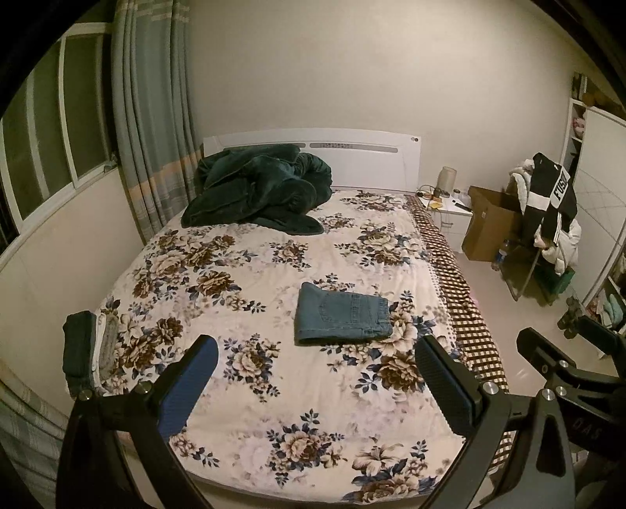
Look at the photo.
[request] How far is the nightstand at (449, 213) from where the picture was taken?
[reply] ~168.1 cm
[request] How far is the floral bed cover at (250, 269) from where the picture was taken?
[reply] ~103.8 cm
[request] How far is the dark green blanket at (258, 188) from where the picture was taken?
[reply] ~124.3 cm
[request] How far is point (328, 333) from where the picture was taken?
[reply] ~75.9 cm
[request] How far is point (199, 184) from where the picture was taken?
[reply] ~180.2 cm
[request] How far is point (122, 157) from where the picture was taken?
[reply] ~98.7 cm
